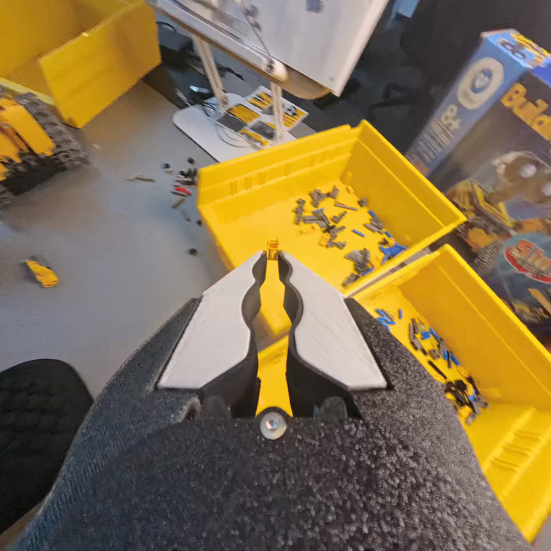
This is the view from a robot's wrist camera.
Input: Depth of the spot at pixel 361,98 from the viewer? Give it in cm. Tell me briefly.
Output: Its depth is about 184.8 cm.
Input: For the spot at pixel 141,250 and the spot at pixel 182,393, how much farther from the camera is the first? Give it in cm. Tell me briefly.
Output: I'd say 27.0 cm.
Input: Tell me whether the spot at pixel 287,201 is closer to the camera than the spot at pixel 453,16.
Output: yes
Input: Estimate the camera's range to the spot at pixel 261,36. Give it in cm. Tell me briefly.
Output: Estimated at 27.2 cm.
Input: 40 cm — is the spot at pixel 62,415 closer than that to the camera?
Output: yes
